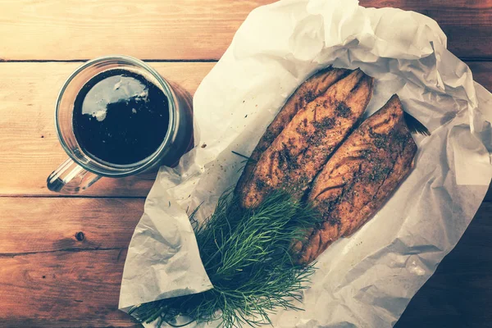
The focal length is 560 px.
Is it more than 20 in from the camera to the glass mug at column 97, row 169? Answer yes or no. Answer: No.
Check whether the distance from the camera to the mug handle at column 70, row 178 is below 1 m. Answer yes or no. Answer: Yes.
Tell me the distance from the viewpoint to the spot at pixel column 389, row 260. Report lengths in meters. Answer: 0.443
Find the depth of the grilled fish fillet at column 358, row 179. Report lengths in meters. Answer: 0.445
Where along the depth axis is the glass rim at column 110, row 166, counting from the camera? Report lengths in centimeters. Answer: 40.6
